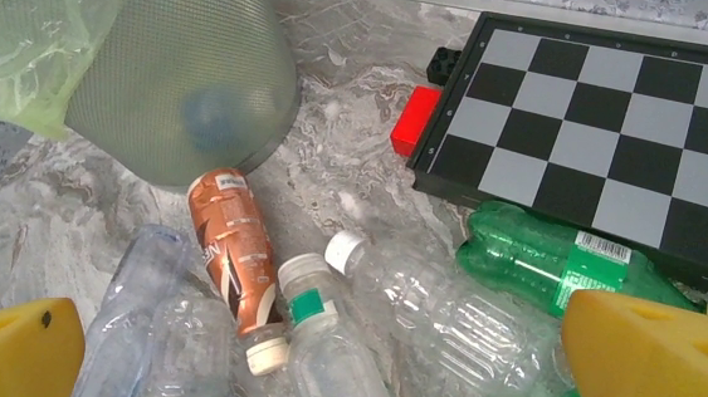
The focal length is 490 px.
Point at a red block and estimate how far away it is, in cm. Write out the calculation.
Position in the image: (423, 101)
Opposite edges: (397, 152), (429, 88)
Apparent span = √((429 − 397)² + (152 − 88)²) = 72 px
Physical span ≈ 6.6 cm
Distance = focal length × physical span ÷ apparent span = 490 × 6.6 ÷ 72 = 44.9 cm
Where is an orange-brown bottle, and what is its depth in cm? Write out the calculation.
Position in the image: (228, 220)
Opposite edges: (211, 171), (274, 370)
Apparent span = √((274 − 211)² + (370 − 171)²) = 209 px
Physical span ≈ 16.5 cm
Distance = focal length × physical span ÷ apparent span = 490 × 16.5 ÷ 209 = 38.7 cm
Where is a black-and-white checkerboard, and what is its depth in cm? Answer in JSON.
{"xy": [580, 126], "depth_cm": 37.5}
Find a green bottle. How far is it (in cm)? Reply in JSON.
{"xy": [535, 258], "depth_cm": 31.8}
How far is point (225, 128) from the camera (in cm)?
42.8
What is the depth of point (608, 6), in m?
0.486
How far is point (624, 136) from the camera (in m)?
0.360
